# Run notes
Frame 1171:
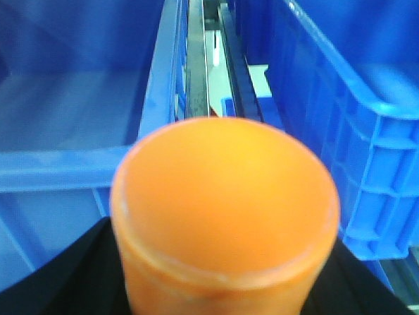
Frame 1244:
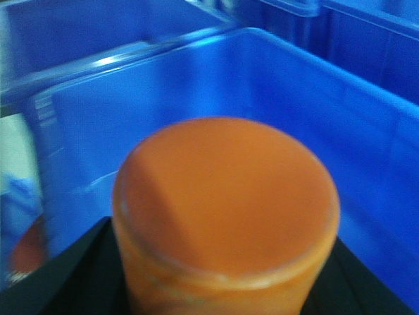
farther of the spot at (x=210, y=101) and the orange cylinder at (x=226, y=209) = the spot at (x=210, y=101)
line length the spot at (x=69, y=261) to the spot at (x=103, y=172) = 17 in
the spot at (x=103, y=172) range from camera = 19 in
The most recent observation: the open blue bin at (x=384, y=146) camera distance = 14 in
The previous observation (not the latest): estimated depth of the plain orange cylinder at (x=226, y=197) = 3 in
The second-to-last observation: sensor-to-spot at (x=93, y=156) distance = 8 in
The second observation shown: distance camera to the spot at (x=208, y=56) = 19 in
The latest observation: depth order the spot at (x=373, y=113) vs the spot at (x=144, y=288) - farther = the spot at (x=373, y=113)
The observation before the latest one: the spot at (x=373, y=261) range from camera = 14 in
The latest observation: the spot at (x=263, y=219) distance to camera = 3 in
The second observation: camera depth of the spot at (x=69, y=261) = 3 in
